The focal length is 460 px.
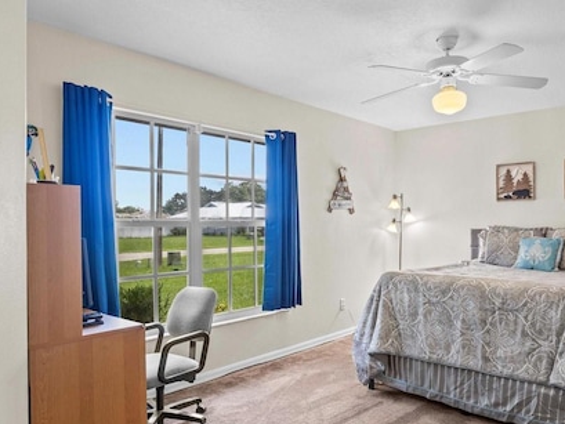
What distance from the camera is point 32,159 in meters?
2.67

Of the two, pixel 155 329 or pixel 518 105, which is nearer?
pixel 155 329

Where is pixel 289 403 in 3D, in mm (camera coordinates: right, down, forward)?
(56, 1366, 3212)

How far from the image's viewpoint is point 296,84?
13.7 ft

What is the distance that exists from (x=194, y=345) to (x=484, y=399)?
6.30 feet

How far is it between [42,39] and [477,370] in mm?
3461

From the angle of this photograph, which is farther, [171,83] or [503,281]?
[171,83]

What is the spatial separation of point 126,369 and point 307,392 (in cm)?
150

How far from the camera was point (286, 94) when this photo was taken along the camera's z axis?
4.48 m

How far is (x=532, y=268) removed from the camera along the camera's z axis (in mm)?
3942

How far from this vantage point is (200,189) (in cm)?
398

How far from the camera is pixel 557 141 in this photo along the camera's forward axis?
14.9 feet

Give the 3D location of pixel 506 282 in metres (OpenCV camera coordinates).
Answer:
(1.47, 0.46, 2.82)

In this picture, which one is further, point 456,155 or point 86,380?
point 456,155

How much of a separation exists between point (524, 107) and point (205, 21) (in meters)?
3.40

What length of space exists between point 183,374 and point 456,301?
1.80 m

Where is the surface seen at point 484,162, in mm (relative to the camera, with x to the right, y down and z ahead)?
(2362, -584, 5106)

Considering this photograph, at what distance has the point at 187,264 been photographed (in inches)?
154

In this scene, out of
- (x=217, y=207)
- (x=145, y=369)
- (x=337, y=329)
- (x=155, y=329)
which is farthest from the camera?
(x=337, y=329)

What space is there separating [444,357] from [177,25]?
2782 mm

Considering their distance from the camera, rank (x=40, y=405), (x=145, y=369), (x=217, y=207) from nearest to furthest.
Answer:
(x=40, y=405)
(x=145, y=369)
(x=217, y=207)

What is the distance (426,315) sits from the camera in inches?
122

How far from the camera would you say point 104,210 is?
3.19 metres
